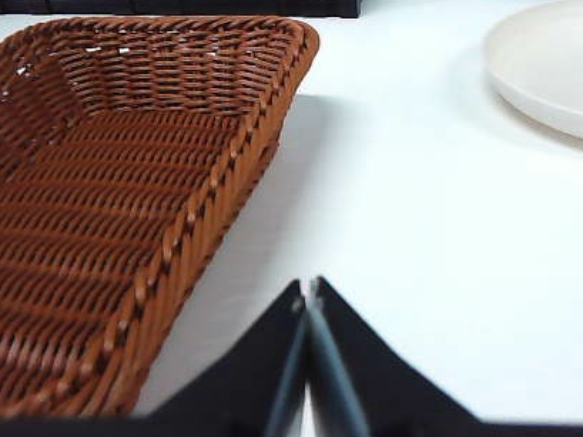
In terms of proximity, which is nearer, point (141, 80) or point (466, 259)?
point (466, 259)

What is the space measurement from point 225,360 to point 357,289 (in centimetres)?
19.7

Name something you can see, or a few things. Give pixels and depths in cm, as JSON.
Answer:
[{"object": "basket", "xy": [43, 218], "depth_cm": 33.4}]

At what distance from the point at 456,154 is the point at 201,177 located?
0.146 meters

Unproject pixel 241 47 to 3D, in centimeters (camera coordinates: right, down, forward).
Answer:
(-3.1, -10.6, 39.1)

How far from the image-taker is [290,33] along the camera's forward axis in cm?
37.5

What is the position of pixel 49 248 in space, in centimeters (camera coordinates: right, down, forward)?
(-11.6, 1.4, 31.4)

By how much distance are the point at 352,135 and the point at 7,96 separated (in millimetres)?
208

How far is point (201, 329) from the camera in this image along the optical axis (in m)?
0.279

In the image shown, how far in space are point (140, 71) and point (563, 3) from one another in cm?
30.9

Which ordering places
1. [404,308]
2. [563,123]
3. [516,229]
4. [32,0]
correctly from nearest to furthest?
[404,308]
[516,229]
[563,123]
[32,0]

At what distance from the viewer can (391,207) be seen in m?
0.334

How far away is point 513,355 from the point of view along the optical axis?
25.1 centimetres

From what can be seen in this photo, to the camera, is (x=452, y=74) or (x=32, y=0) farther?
(x=32, y=0)

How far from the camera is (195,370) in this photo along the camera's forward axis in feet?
0.860

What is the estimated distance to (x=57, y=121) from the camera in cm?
41.2

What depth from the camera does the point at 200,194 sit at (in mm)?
250

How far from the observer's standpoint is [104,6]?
0.624m
